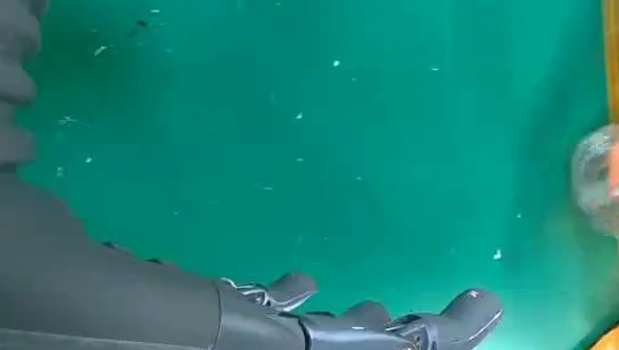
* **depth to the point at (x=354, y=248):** 0.235 m.
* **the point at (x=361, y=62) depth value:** 0.205 m.
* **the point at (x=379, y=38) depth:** 0.204 m.
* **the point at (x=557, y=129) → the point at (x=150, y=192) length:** 0.213 m.
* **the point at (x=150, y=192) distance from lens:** 0.189 m.
